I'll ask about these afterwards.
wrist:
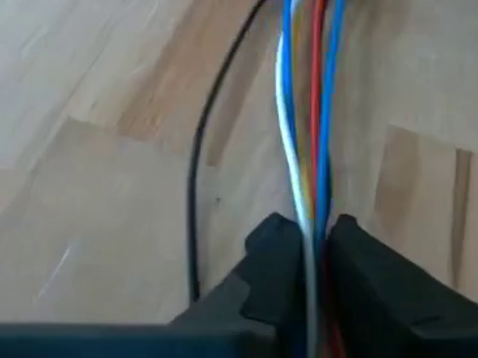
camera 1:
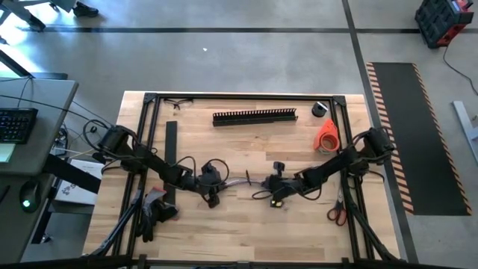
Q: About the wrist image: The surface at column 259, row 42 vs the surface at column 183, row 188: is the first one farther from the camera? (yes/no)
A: yes
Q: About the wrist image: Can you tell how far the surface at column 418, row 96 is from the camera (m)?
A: 0.130m or so.
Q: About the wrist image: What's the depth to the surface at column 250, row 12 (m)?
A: About 0.133m.
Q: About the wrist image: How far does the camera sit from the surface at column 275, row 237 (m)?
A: 0.092m, roughly.
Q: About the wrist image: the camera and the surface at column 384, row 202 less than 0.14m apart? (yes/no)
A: yes
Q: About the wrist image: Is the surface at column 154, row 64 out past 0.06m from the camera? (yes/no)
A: yes
